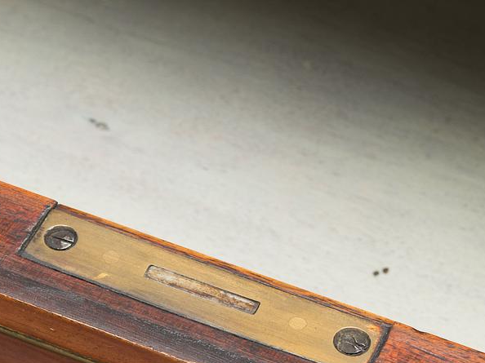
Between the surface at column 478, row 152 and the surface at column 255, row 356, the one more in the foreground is the surface at column 255, row 356.
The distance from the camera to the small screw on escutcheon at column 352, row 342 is 26.1 cm.
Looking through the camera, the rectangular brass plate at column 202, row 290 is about 26.6 cm away.
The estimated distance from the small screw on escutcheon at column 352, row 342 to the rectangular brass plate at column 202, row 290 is 2.9 cm.
